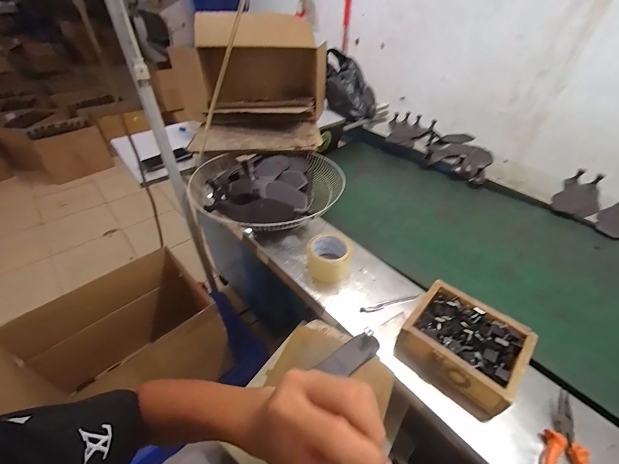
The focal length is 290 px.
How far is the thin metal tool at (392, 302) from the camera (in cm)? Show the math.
Edge pixels: (360, 312), (419, 295)
Physical span parallel to the image plane ≈ 13.0 cm
Span in pixels = √((419 - 360)² + (312 - 295)²) = 61 px
Distance = focal length × physical span / span in pixels = 290 × 13.0 / 61 = 61.8 cm
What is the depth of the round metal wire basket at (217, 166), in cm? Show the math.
Edge pixels: (186, 191), (344, 189)
Physical span parallel to the image plane ≈ 46.1 cm
Span in pixels = √((344 - 186)² + (191 - 189)²) = 158 px
Distance = focal length × physical span / span in pixels = 290 × 46.1 / 158 = 84.6 cm
